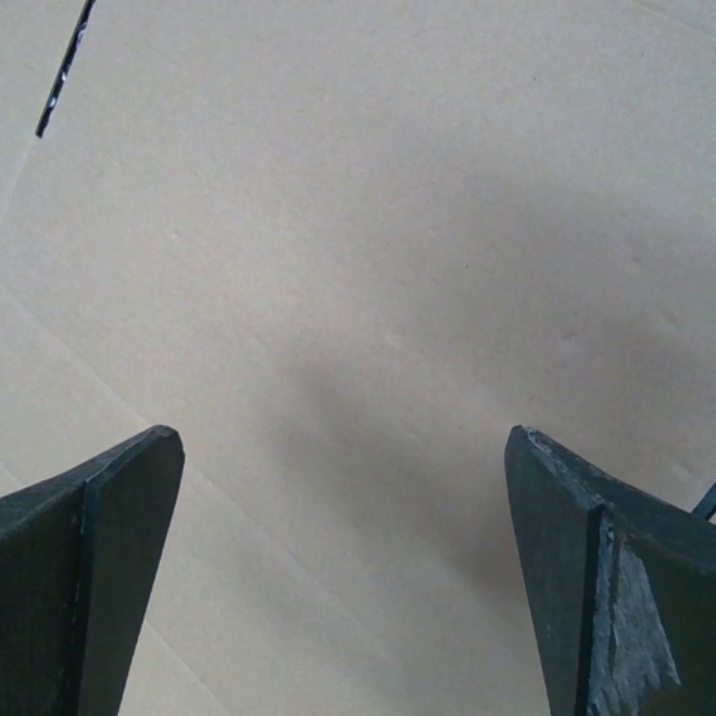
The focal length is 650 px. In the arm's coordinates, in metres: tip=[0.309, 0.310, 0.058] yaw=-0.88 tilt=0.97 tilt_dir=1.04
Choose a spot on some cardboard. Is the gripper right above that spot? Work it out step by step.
Cardboard: at (373, 231)
Where the gripper would land: (408, 427)
Offset right in the picture ≈ -0.010 m
Offset up in the picture ≈ 0.057 m
Picture right, in the arm's axes = (cos(yaw), sin(yaw)) = (cos(-0.88), sin(-0.88)) = (0.637, -0.771)
Picture up, in the arm's axes = (-sin(yaw), cos(yaw)) = (0.771, 0.637)
Move = offset right · picture right + offset up · picture up = -0.010 · (0.637, -0.771) + 0.057 · (0.771, 0.637) = (0.038, 0.044) m
Target = tip + move = (0.309, 0.310) + (0.038, 0.044) = (0.347, 0.354) m
Length of the move = √(0.038² + 0.044²) = 0.058 m
Lined up (within 0.02 m)? 0.058 ≥ 0.02, so no
